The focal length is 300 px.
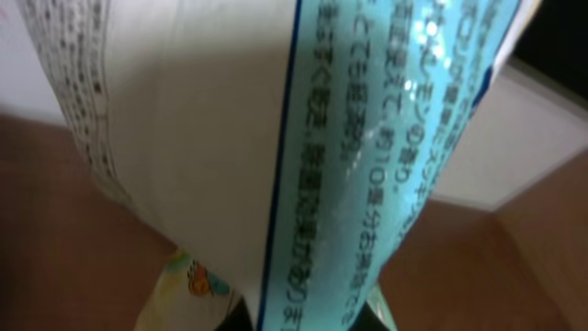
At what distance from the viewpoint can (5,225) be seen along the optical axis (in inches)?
14.05

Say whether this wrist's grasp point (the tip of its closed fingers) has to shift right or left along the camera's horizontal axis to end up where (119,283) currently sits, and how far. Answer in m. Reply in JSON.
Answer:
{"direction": "left", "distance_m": 0.224}

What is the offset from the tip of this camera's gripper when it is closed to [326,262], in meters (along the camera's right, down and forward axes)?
(0.007, -0.014, -0.033)

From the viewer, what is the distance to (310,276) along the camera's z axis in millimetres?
62

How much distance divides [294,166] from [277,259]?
0.78 inches

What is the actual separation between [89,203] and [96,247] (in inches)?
2.71

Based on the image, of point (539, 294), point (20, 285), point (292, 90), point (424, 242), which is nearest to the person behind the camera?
point (292, 90)

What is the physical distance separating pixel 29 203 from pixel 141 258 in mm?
157

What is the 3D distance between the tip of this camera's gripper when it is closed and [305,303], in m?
0.03

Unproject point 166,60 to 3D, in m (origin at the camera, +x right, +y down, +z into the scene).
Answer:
(-0.028, -0.023, 0.065)

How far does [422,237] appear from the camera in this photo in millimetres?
728

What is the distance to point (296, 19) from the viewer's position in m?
0.06

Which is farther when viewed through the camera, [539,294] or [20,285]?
[539,294]

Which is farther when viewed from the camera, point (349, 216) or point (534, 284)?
point (534, 284)

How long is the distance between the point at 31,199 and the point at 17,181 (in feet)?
0.11

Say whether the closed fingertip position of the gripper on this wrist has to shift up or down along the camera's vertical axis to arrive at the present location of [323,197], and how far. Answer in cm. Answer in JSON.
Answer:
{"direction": "up", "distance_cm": 2.7}

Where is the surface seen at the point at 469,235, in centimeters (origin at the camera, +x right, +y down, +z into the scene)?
(48.4, 19.6, 83.3)

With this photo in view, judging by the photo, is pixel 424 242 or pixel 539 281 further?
pixel 539 281

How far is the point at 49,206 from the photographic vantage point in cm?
39.1

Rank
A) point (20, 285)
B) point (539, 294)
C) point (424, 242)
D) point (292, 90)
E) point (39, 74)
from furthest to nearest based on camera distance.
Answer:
1. point (539, 294)
2. point (424, 242)
3. point (39, 74)
4. point (20, 285)
5. point (292, 90)

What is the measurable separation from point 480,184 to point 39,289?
0.98 metres

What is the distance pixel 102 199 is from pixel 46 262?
10.3cm

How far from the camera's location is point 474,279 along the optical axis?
71.9cm

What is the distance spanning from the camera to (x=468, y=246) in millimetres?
798

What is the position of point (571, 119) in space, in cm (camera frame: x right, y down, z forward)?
(66.9, -11.4, 71.8)

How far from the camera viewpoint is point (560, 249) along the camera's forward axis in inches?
33.13

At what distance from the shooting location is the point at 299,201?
0.06 meters
